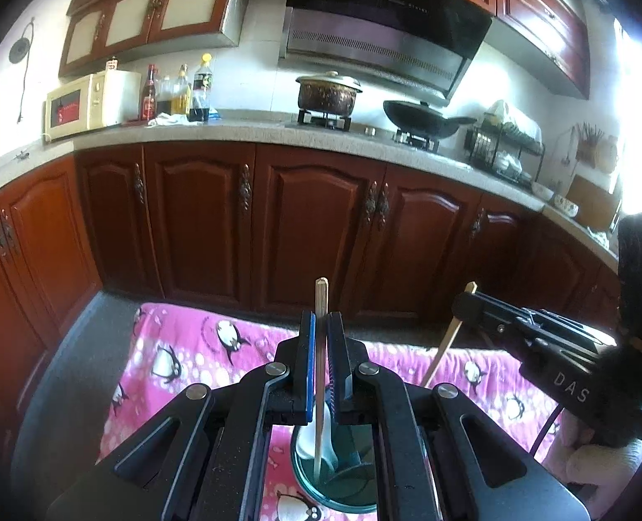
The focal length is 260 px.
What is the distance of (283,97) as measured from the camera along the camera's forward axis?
1063 mm

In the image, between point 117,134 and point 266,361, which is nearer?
point 266,361

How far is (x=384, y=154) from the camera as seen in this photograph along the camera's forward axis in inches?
27.56

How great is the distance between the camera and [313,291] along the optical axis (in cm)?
99.6

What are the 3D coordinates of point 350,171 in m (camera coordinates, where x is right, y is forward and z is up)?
(0.089, 0.743, 0.272)

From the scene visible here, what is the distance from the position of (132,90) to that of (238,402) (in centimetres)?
147.0

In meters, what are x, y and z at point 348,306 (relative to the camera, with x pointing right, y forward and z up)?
(0.113, 1.048, -0.189)

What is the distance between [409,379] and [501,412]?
206mm

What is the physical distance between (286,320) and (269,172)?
0.635 m

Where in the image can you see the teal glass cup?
(335, 477)

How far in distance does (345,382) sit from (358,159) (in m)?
0.741

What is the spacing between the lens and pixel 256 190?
76.1cm

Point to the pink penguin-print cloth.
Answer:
(177, 353)

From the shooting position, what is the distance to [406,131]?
2.970ft

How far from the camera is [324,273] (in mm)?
950

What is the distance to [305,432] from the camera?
0.163m

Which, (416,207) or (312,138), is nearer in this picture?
(312,138)

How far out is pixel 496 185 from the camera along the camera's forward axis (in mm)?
753

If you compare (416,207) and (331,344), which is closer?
(331,344)
